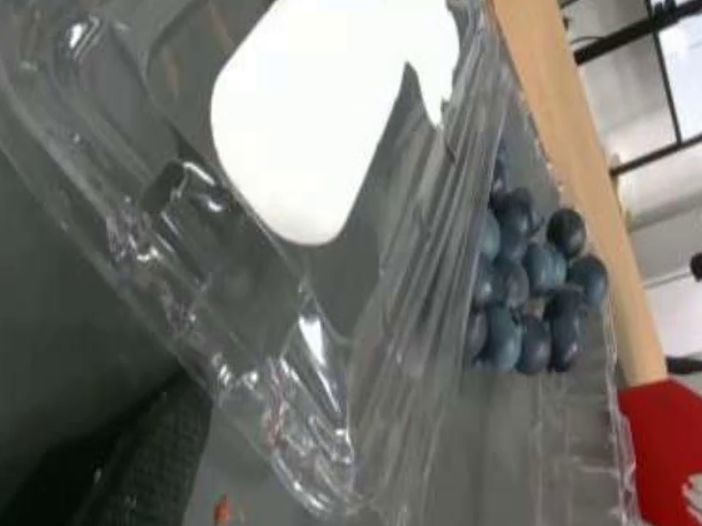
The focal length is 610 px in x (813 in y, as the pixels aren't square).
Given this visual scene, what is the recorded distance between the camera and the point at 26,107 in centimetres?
10.8

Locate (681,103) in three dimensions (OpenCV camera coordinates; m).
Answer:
(1.395, -0.507, 2.462)

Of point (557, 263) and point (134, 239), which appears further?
point (557, 263)

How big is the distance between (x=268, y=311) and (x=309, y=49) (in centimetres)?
4.7

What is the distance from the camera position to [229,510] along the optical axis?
0.126 meters

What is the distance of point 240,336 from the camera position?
0.138 meters

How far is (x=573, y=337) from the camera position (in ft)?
0.841

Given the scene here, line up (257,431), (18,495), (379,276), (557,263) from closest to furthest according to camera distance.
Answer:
(18,495) < (257,431) < (379,276) < (557,263)

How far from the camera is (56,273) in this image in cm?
10.7

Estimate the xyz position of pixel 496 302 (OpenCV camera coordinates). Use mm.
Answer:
(55, 11, 224)

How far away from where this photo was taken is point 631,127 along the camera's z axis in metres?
2.794

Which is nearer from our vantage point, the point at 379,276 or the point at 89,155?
the point at 89,155

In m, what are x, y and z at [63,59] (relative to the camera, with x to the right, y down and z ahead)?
(-0.052, -0.028, 0.116)

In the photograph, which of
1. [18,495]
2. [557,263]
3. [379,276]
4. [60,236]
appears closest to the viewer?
[18,495]

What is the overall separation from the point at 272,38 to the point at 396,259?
0.180 ft

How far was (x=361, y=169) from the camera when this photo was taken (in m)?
0.146

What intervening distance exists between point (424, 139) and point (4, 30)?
0.111 meters

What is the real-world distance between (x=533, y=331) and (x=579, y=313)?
0.051 meters

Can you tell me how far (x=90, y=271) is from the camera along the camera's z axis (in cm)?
11.2

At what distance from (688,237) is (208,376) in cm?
318.5

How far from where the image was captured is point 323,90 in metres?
0.144

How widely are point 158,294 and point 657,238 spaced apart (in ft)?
10.454
